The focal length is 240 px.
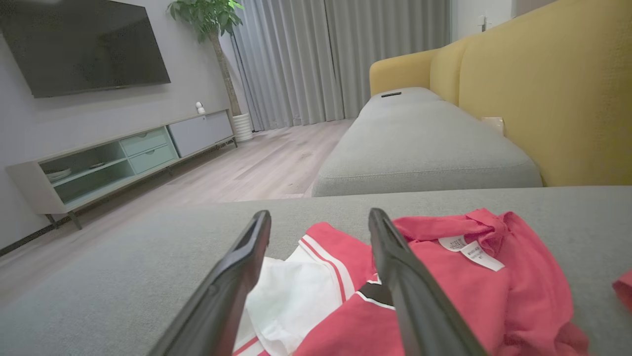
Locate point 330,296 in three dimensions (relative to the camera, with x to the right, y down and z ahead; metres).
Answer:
(0.012, 0.085, 0.208)

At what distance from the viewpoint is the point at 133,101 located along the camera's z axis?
7.530 feet

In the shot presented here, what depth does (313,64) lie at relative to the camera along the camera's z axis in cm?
352.8

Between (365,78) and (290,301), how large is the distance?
12.341ft

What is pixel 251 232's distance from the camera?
0.316ft

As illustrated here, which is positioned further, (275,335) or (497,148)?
(497,148)

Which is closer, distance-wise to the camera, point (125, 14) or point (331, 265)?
point (331, 265)

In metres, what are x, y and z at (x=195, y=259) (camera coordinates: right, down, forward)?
(-0.169, 0.087, 0.338)

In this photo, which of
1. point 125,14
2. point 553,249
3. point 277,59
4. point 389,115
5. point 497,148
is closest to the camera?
point 553,249

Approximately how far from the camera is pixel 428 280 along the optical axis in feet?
0.232

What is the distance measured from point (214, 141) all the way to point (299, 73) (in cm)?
175.5

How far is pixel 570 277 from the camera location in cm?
20.2

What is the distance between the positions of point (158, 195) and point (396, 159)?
1.959 metres

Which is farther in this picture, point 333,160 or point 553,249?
point 333,160

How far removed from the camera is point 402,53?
10.443 ft

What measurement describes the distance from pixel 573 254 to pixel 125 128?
115.42 inches

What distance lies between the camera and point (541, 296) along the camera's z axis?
174 mm

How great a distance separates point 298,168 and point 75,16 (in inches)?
83.35

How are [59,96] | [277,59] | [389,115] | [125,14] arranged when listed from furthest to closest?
[277,59] > [125,14] > [59,96] > [389,115]

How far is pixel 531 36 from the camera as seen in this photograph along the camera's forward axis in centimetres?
60.9

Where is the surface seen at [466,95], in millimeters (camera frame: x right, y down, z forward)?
(758, -515, 1211)

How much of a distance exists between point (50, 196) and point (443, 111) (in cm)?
234.9

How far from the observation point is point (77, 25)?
1.770m
